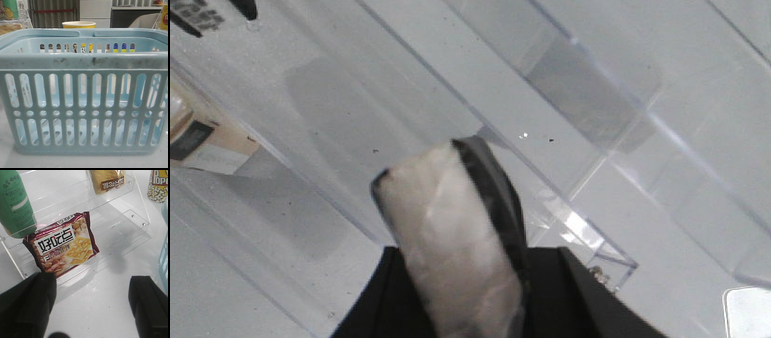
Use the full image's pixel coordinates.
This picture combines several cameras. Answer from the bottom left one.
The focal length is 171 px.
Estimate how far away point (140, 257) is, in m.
0.447
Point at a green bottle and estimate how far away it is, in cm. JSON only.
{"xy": [9, 201], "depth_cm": 28.8}
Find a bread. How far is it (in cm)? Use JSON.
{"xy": [107, 180], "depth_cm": 40.3}
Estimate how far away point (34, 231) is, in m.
0.352
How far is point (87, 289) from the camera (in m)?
0.392
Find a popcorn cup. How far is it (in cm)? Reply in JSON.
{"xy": [165, 184], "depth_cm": 52.3}
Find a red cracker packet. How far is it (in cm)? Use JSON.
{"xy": [62, 247], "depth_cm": 36.0}
